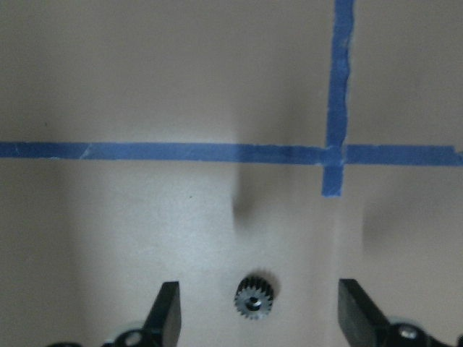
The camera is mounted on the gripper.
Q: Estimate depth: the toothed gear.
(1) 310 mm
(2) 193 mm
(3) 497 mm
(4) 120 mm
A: 2
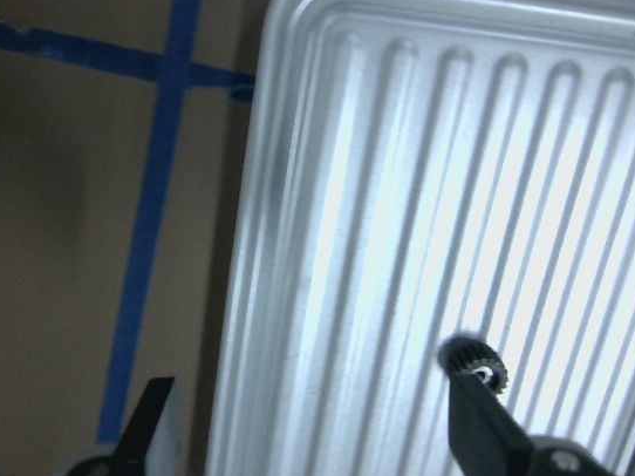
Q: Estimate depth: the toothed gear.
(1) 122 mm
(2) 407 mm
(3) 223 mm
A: 3
